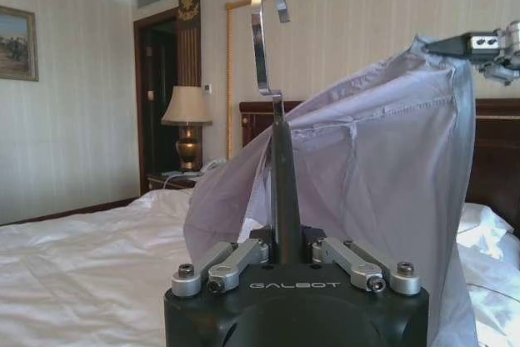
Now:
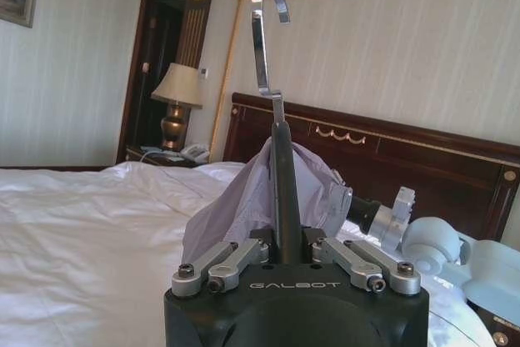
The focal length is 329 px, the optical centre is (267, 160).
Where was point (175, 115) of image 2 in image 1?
[188, 136]
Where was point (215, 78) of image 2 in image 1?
[219, 92]
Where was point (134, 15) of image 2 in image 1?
[130, 47]
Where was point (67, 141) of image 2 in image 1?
[91, 181]
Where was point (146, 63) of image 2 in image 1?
[150, 91]
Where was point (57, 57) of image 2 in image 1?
[67, 104]
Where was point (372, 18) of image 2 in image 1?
[363, 0]
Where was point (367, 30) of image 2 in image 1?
[361, 13]
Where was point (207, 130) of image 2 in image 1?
[222, 144]
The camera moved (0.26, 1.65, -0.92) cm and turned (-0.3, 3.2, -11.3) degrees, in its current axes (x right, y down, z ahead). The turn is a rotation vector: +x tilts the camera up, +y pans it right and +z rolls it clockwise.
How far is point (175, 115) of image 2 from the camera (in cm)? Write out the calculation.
Match in image 1: (188, 136)
Lens distortion: small
Corrected for the turn = (188, 136) rotated by (0.3, -3.2, 11.3) degrees = (175, 117)
Shift in y = 117 - 115 = 2 px, too small to triangulate
Depth by eye: about 282.0 cm
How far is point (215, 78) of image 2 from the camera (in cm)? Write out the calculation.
Match in image 1: (219, 92)
Lens distortion: small
Corrected for the turn = (219, 92) rotated by (0.3, -3.2, 11.3) degrees = (215, 80)
Shift in y = 80 - 78 = 2 px, too small to triangulate
Depth by eye: about 288.4 cm
